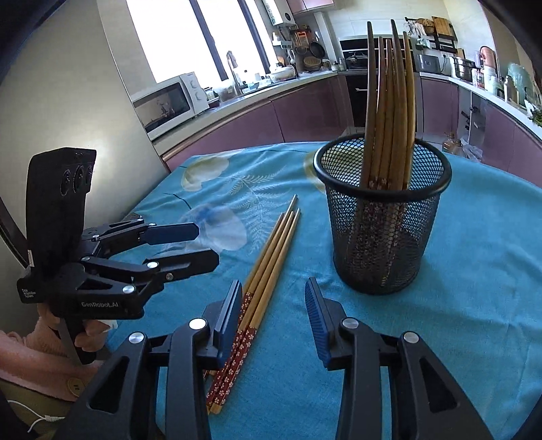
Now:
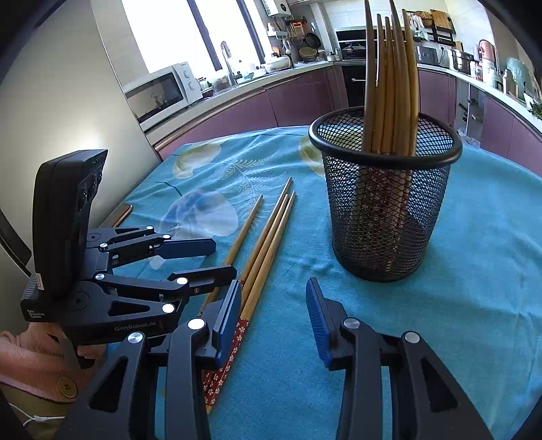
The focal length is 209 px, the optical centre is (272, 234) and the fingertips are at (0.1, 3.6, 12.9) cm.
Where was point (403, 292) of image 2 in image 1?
[397, 304]
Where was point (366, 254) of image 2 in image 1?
[364, 269]
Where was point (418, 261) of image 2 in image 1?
[412, 275]
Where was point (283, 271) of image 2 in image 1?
[289, 285]
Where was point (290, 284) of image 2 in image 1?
[295, 296]
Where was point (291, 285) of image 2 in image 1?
[296, 297]
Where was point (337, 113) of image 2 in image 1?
[339, 141]
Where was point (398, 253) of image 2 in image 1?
[393, 269]
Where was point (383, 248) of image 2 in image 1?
[379, 264]
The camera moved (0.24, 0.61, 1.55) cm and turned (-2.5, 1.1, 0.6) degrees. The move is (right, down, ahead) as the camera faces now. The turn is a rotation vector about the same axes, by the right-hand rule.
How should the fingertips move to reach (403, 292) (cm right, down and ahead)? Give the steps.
Match in image 1: (397, 304)
Lens distortion: large, but it mostly cancels out here
Without the rotation = (397, 304) rotated by (2.5, -1.1, -0.6) degrees = (391, 292)
Disparity in x = 391 − 403 = -12 px
Pixels from centre = 391 − 272 = 119 px
Depth = (focal length × move right − pixels from centre × move ahead) ÷ disparity = (209 × 0.24 − 119 × 1.55) ÷ (-12) = (50.16 − 184.45) ÷ (-12) = -134.29 ÷ (-12) = 11.2 cm
Right of the camera ≈ 8.5 cm
Down from the camera ≈ 3.8 cm
From the fingertips = (right, down, depth) − fingertips = (8.5, 3.8, 11.2) − (0.1, 3.6, 12.9) = (8.4, 0.2, -1.7) cm
Would the fingertips close on that exact spot? no
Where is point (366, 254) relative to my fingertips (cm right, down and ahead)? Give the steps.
Match in image 1: (364, 269)
Lens distortion: small
Without the rotation = (364, 269) rotated by (2.5, -1.1, -0.6) degrees = (359, 259)
Disparity in x = 359 − 366 = -7 px, too small to triangulate
Depth by eye ≈ 12.2 cm
Right of the camera ≈ 6.0 cm
Down from the camera ≈ 1.3 cm
From the fingertips = (right, down, depth) − fingertips = (6.0, 1.3, 12.2) − (0.1, 3.6, 12.9) = (5.9, -2.3, -0.7) cm
Would the fingertips close on that exact spot? no
